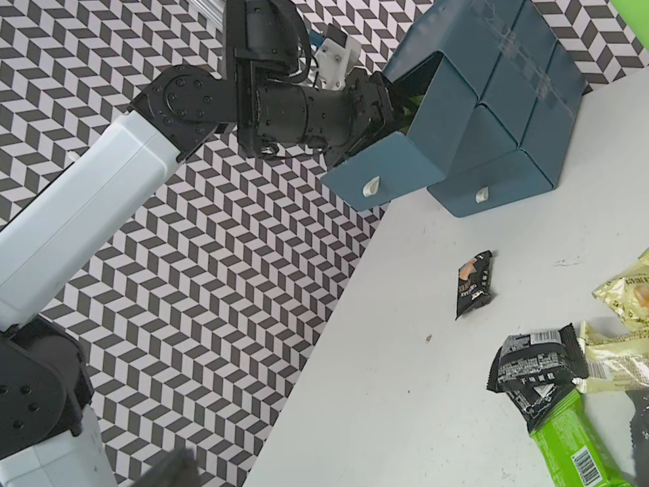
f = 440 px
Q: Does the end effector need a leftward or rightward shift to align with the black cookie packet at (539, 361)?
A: right
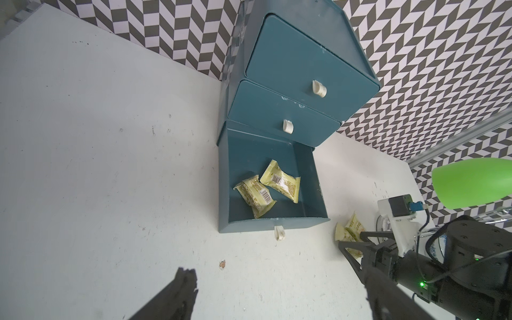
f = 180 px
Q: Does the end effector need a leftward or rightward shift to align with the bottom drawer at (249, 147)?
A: left
